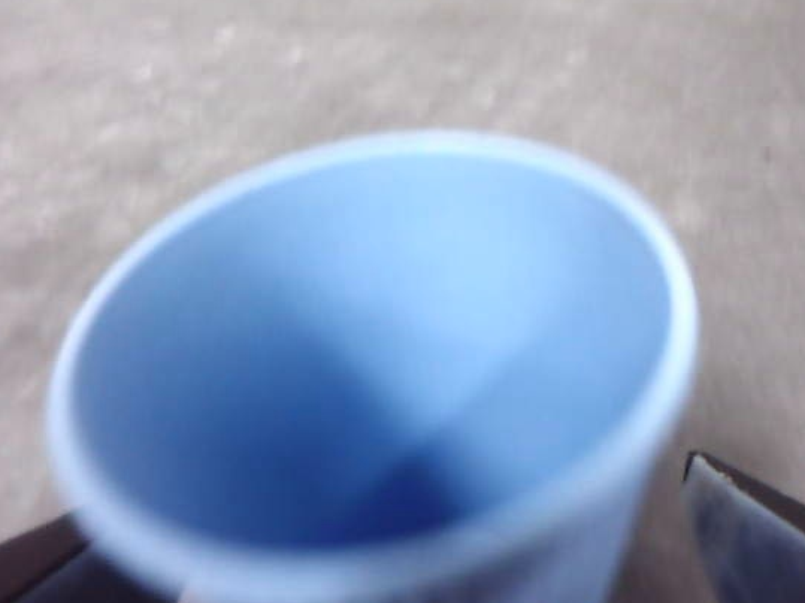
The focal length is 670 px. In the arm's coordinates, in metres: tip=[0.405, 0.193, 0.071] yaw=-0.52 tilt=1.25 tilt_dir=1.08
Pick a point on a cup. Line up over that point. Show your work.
Cup: pixel (366, 403)
Going straight down, the gripper lands at: (460, 547)
Offset right in the picture ≈ -0.017 m
Offset up in the picture ≈ 0.013 m
Picture right, in the arm's axes = (cos(yaw), sin(yaw)) = (cos(-0.52), sin(-0.52)) = (0.868, -0.497)
Picture up, in the arm's axes = (-sin(yaw), cos(yaw)) = (0.497, 0.868)
Move = offset right × picture right + offset up × picture up = -0.017 × (0.868, -0.497) + 0.013 × (0.497, 0.868) = (-0.008, 0.020) m
Target = tip + move = (0.405, 0.193) + (-0.008, 0.020) = (0.397, 0.213) m
Length of the move = √((-0.008)² + 0.020²) = 0.022 m
Already lined up (within 0.02 m)? 0.022 ≥ 0.02, so no
